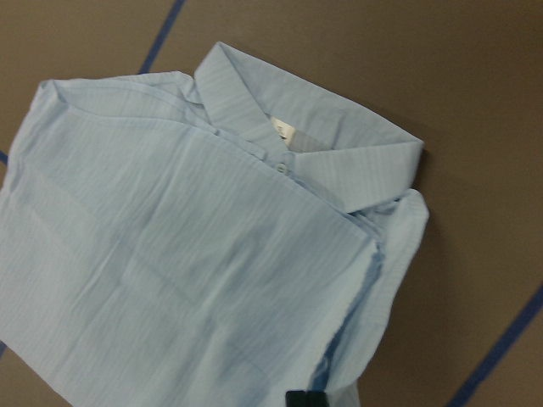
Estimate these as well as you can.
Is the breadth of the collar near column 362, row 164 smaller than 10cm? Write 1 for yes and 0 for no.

1

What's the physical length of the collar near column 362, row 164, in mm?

216mm

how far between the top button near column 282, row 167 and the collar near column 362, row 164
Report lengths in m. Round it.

0.07m

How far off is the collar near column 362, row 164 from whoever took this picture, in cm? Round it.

33cm

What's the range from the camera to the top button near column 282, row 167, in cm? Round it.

35cm

